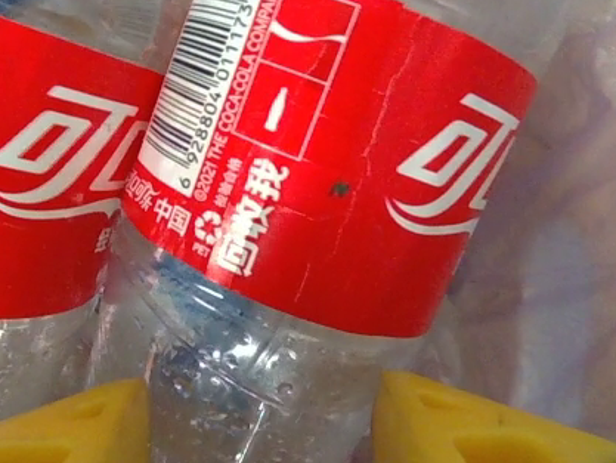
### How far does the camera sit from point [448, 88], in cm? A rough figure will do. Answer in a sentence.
Looking through the camera, point [448, 88] is about 8cm away.

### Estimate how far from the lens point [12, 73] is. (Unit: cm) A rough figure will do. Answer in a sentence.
The camera sees point [12, 73] at a depth of 8cm.

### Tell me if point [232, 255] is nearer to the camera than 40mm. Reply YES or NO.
NO.

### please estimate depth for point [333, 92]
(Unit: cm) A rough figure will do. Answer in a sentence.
Point [333, 92] is at a depth of 8cm.

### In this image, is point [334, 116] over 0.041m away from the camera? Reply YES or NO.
YES.

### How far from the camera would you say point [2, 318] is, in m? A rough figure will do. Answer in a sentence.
In camera coordinates, point [2, 318] has a depth of 0.09m.

